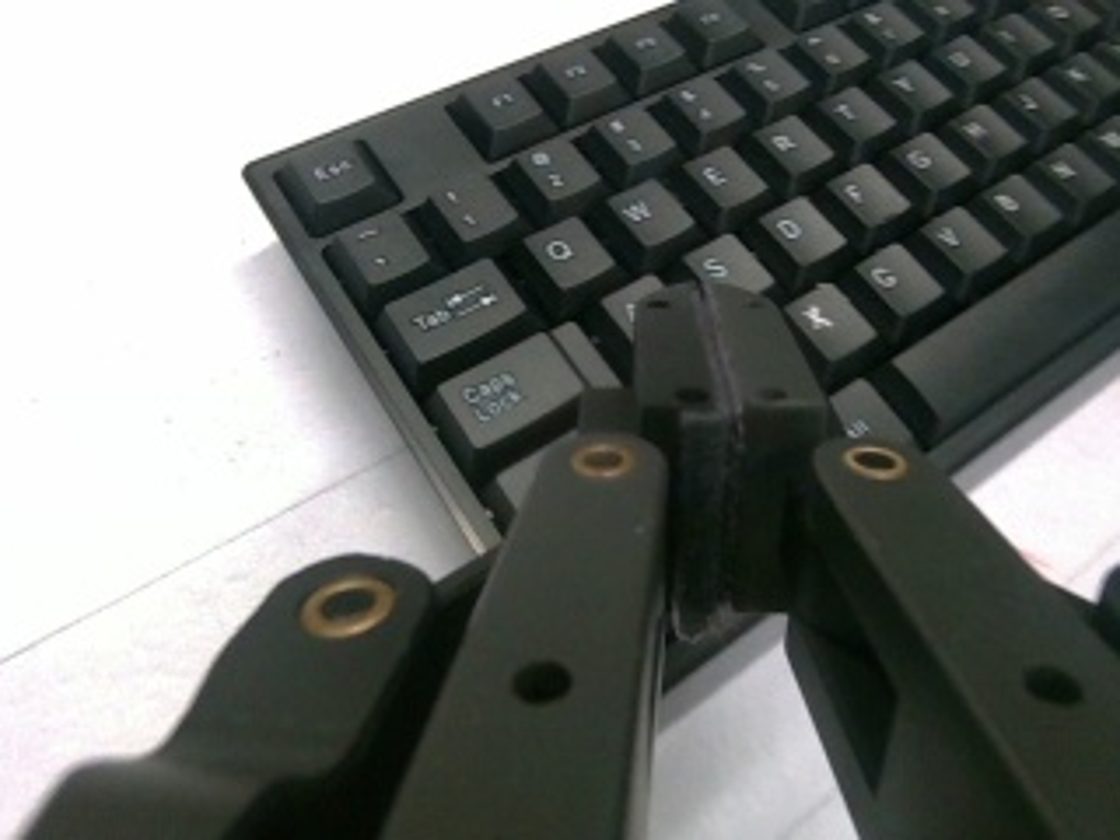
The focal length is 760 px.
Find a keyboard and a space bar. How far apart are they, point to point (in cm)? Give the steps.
Keyboard: pixel (971, 173), depth ≈ 16.8 cm
Space bar: pixel (1023, 323), depth ≈ 14.8 cm
Offset across the image ≈ 3.6 cm
Depth offset = 16.8 − 14.8 = 2.0 cm
Distance = √(offset across the image² + depth offset²) = √(3.6² + 2.0²) = 4.1 cm
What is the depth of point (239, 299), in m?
0.155
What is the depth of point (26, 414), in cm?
13.9
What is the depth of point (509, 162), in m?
0.152
